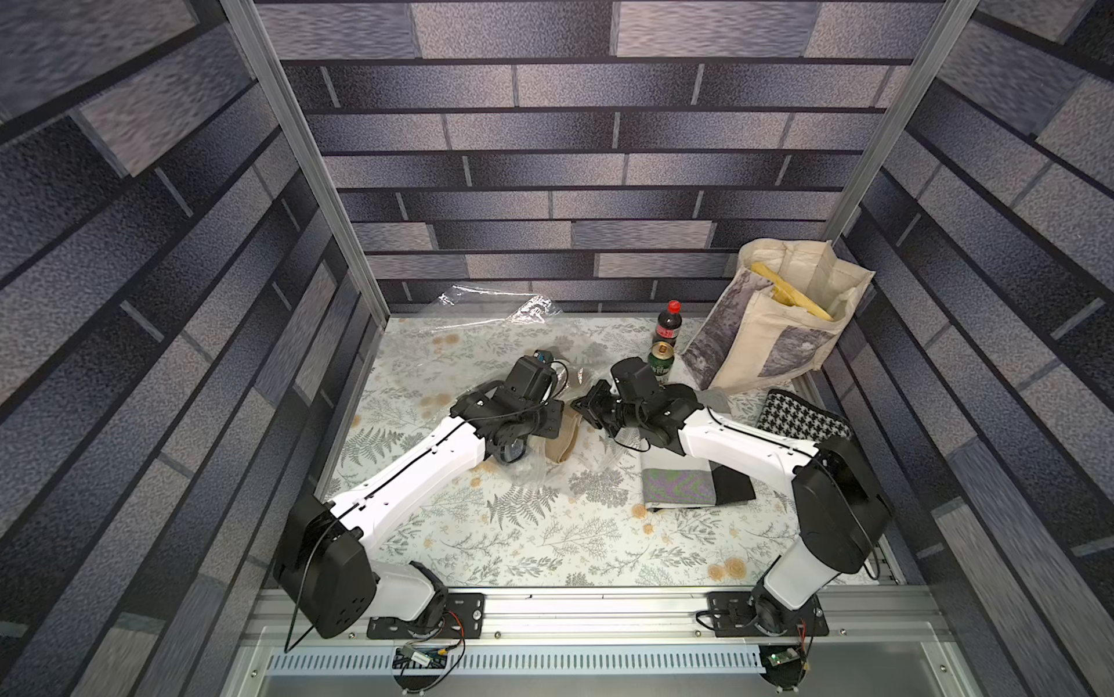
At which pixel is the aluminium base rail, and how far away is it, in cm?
(889, 645), 76.3 cm
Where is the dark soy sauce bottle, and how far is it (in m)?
(668, 327), 1.077 m
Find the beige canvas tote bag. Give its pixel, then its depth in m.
(789, 300), 0.920 m
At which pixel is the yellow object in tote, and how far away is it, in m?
(780, 290), 0.933 m
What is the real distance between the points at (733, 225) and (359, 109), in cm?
88.0
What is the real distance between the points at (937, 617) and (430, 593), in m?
0.895
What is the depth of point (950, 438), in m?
0.735
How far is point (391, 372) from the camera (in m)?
1.109
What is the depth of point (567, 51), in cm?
77.4
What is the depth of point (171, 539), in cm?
59.6
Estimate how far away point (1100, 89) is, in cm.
52.4
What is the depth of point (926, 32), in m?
0.746
